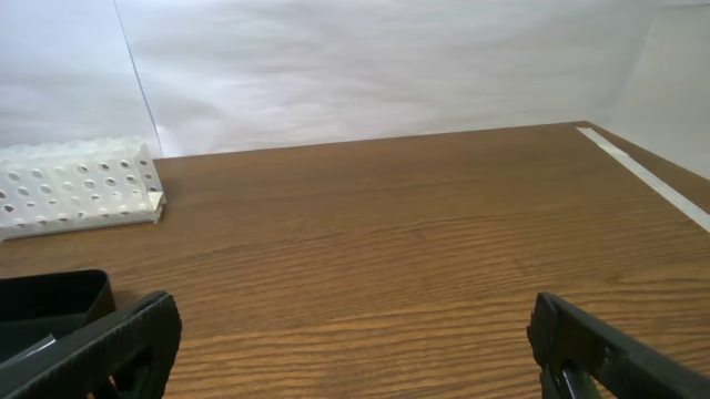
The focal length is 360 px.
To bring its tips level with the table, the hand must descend 17.5 cm.
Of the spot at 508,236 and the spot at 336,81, the spot at 336,81 is higher.
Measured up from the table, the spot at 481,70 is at 10.8 cm.
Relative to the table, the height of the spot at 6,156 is 9.3 cm.
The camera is 25.2 cm above the table.
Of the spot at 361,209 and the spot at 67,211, the spot at 67,211 is higher.
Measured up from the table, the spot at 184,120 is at 6.1 cm.
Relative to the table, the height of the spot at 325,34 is 17.5 cm.
